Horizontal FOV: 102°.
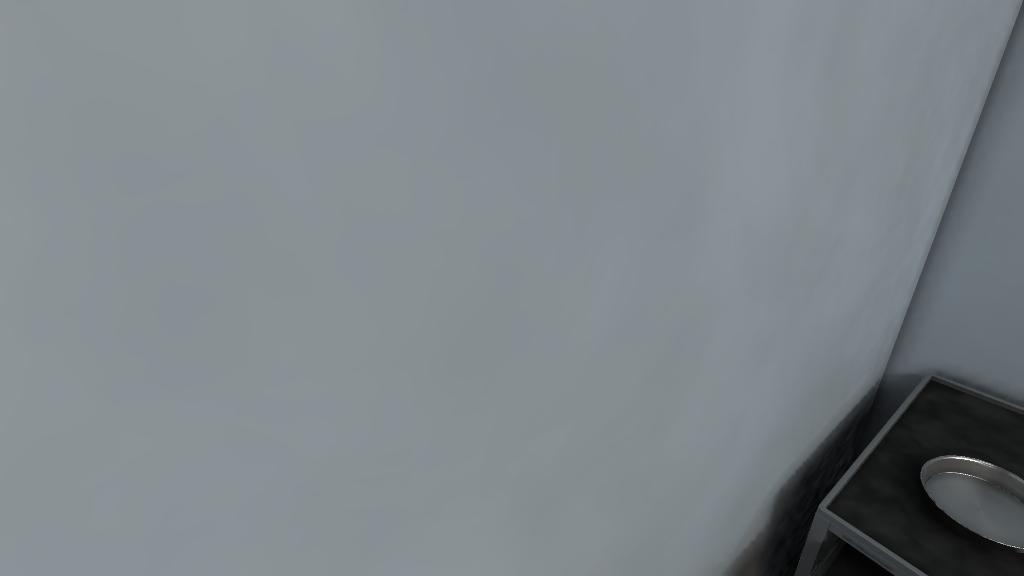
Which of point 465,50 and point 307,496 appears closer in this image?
point 465,50

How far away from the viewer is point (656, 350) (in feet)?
1.216

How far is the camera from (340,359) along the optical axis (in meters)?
0.206

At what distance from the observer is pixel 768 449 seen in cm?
66.8

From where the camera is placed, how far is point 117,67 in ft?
0.429

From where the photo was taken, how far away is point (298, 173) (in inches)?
6.63

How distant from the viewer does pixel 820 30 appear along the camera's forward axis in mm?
341

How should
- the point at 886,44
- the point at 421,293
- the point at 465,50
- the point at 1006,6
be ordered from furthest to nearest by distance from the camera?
the point at 1006,6 > the point at 886,44 > the point at 421,293 > the point at 465,50

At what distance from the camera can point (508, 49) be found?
20.0 cm

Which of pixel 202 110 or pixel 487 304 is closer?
pixel 202 110

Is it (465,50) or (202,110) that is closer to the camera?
(202,110)

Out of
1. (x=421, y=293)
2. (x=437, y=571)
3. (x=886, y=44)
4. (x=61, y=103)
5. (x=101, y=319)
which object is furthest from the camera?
(x=886, y=44)

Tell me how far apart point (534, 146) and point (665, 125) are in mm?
109

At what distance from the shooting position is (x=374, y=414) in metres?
0.228

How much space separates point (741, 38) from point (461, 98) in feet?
0.737

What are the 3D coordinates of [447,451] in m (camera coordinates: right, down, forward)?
(-0.042, 0.106, 0.269)

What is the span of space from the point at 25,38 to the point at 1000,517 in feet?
3.645

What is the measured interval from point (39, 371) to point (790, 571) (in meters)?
1.659

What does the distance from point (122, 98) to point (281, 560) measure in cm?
23.0

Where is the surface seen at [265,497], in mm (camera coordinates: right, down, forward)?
(-124, 106, 209)

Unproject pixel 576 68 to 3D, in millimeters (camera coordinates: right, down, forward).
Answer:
(35, -119, 224)

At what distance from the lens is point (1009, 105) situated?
657 millimetres

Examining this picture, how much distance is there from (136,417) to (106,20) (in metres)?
0.142
